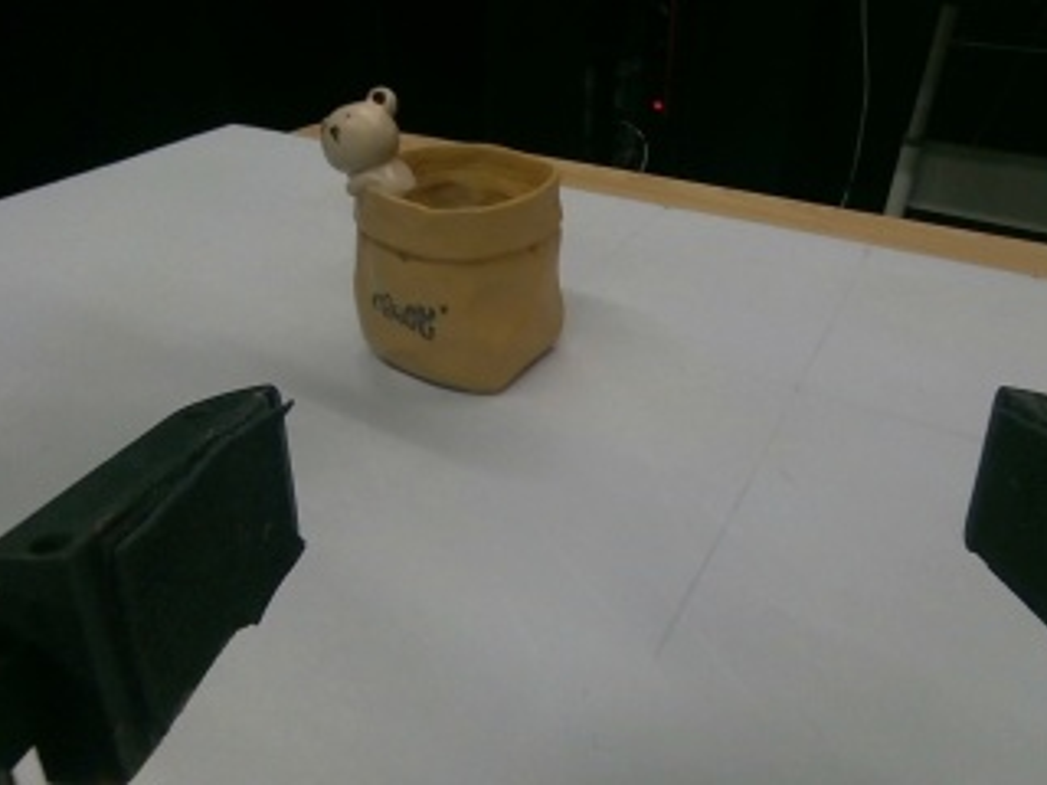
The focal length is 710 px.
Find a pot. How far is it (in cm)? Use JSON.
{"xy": [459, 276], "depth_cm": 24.9}
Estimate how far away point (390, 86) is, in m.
1.480
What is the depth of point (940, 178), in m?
1.524
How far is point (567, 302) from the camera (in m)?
0.339
